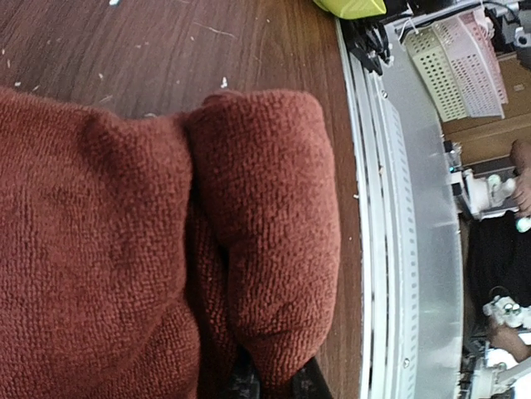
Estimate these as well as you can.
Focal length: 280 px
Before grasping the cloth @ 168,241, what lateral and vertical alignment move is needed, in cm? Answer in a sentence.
The move is 2.7 centimetres left and 5.1 centimetres up.
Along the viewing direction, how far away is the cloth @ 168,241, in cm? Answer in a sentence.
I'd estimate 6.8 centimetres.
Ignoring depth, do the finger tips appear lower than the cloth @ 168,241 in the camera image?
Yes.
